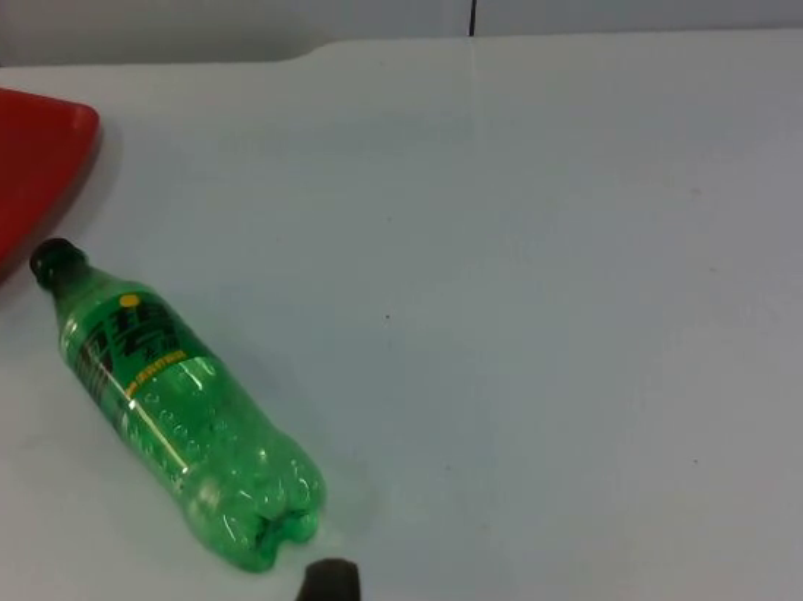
[request] A cursor meant for the bottle @ <249, 489> was placed on the black cap @ <57, 255> by mistake. Which direction, as seen in this photo, corrects it: right or left?
[reply] right
[request] A person facing the same way as the camera: which side of the bottle @ <249, 489> is the black cap @ <57, 255> on for them, right or left?
[reply] left
